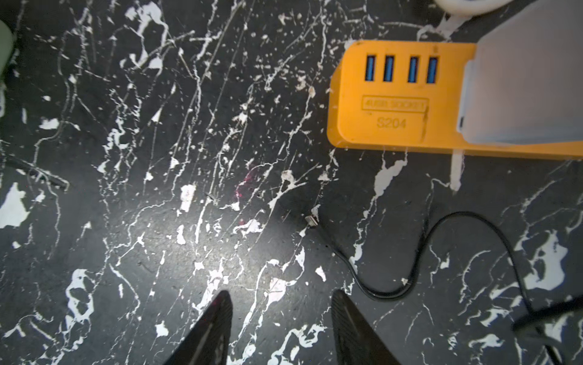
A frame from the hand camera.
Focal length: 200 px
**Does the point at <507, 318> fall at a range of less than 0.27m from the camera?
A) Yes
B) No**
A) Yes

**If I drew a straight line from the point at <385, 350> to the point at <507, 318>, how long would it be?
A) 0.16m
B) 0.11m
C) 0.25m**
A) 0.16m

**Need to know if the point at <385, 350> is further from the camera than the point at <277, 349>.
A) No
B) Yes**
A) No

